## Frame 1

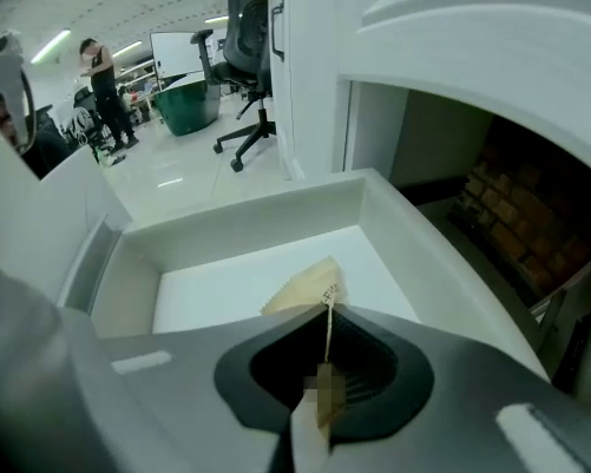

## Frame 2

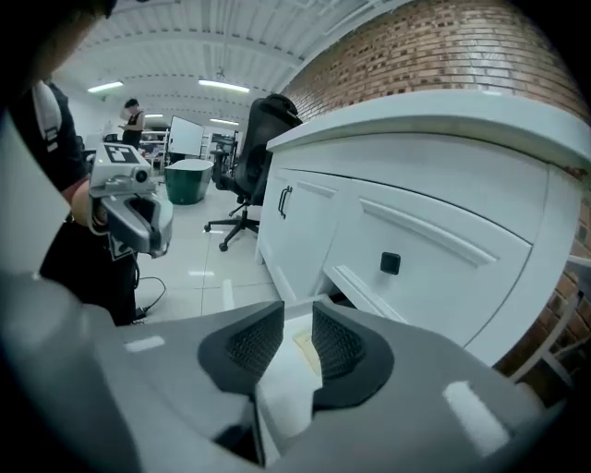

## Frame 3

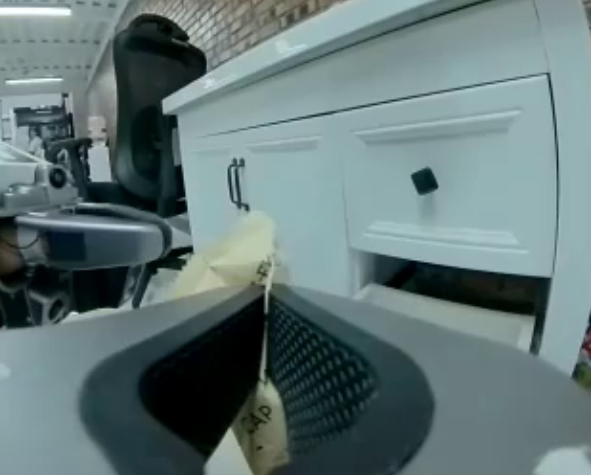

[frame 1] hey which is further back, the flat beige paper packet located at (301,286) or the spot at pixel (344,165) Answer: The spot at pixel (344,165)
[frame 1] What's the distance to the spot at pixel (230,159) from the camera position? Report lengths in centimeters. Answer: Approximately 105.4 cm
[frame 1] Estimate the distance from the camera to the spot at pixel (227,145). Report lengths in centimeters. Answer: Approximately 122.7 cm
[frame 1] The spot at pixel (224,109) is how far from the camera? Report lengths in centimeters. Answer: Approximately 234.0 cm
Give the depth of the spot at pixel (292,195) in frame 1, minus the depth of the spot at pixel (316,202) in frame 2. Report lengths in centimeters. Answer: -22.9 cm
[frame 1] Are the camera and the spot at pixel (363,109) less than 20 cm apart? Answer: Yes
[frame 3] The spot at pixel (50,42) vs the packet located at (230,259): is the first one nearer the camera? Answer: No
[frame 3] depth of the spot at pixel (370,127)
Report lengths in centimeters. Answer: Approximately 38.1 cm
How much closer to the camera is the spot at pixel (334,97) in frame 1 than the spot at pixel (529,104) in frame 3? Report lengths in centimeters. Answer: 11.8 cm
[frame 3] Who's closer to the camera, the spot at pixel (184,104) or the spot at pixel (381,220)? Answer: The spot at pixel (381,220)
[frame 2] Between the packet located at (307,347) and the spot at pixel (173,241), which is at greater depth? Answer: The spot at pixel (173,241)
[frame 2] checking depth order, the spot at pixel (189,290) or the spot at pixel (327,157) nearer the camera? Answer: The spot at pixel (327,157)
